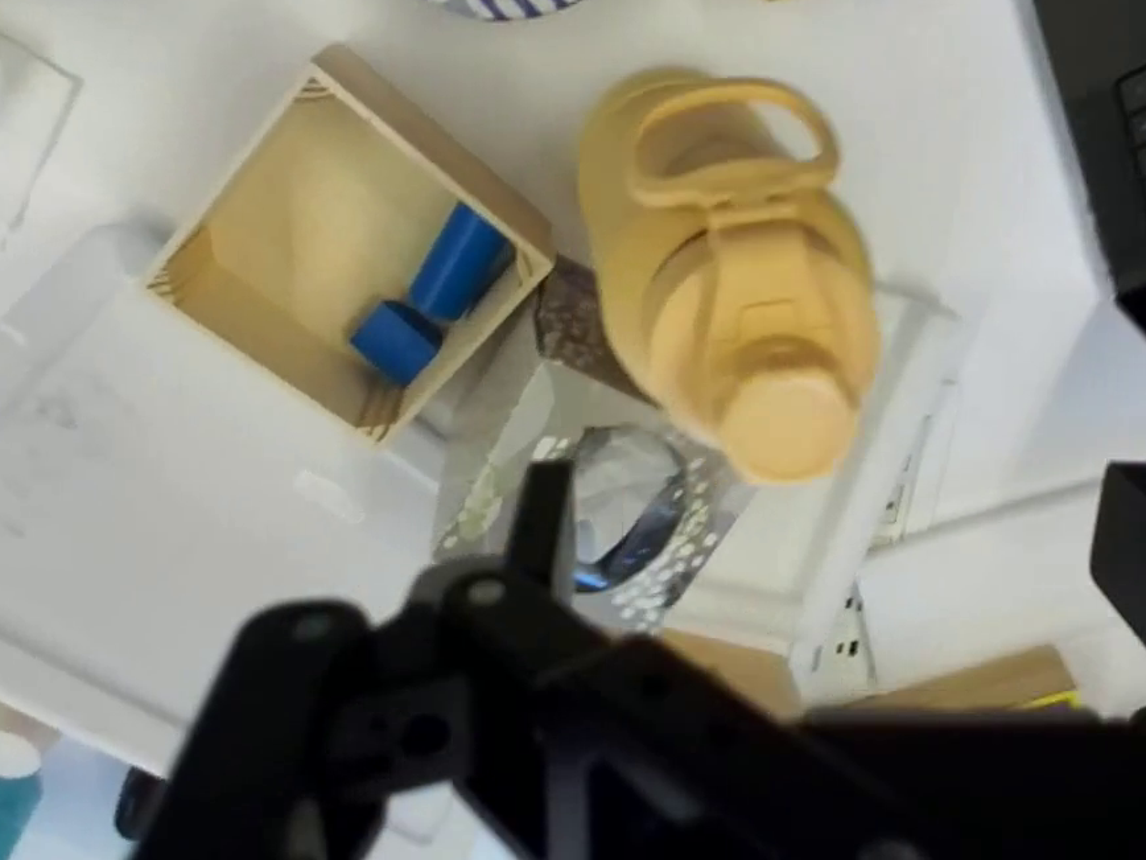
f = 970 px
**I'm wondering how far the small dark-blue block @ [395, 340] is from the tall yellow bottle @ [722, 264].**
26.2 centimetres

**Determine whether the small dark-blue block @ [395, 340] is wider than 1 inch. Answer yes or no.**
yes

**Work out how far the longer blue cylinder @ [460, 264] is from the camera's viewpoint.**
47.6 centimetres

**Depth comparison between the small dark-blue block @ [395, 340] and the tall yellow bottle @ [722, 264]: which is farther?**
the small dark-blue block

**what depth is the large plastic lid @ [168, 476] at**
53.8 centimetres

